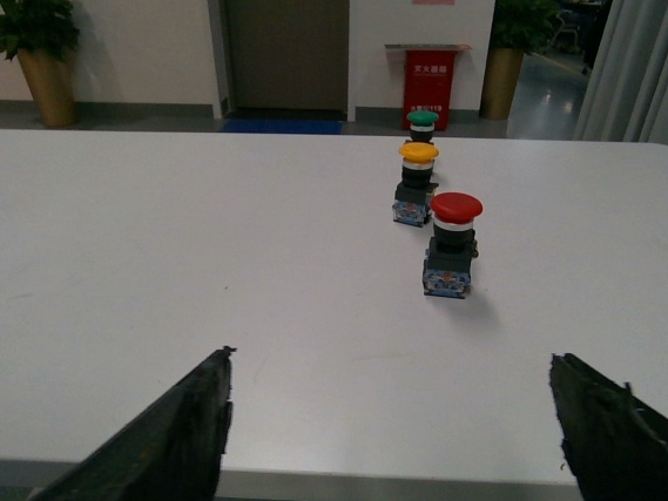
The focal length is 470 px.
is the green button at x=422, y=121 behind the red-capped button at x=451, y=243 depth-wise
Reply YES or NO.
YES
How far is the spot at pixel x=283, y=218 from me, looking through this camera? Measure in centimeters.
48.8 centimeters
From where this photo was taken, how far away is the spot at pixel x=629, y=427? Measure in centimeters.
7.3 centimeters
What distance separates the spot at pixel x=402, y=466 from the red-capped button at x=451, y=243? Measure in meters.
0.162 meters
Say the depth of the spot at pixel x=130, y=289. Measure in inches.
15.0 inches
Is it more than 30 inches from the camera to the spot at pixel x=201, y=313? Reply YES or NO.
NO
